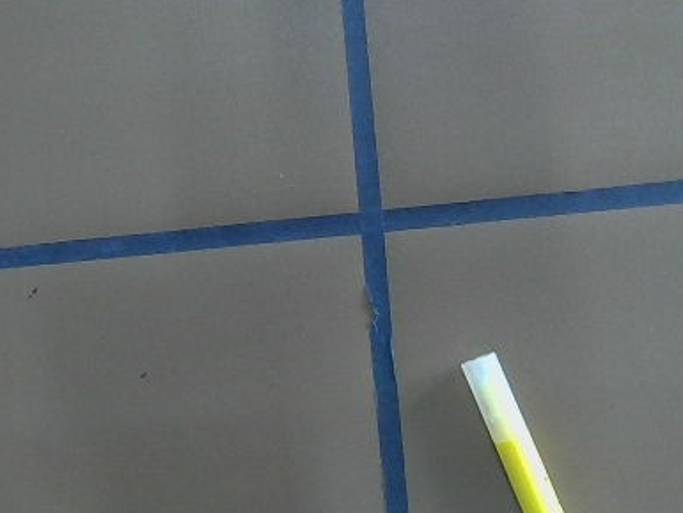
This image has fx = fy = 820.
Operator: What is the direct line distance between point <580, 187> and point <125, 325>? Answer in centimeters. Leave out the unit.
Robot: 21.3
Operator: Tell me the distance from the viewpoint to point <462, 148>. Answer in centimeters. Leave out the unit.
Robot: 37.1
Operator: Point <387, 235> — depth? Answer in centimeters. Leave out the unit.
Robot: 36.9
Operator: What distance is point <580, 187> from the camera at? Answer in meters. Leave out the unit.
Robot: 0.367
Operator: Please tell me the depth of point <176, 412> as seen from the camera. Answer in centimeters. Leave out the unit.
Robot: 36.7
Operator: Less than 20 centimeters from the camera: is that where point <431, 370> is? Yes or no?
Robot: No
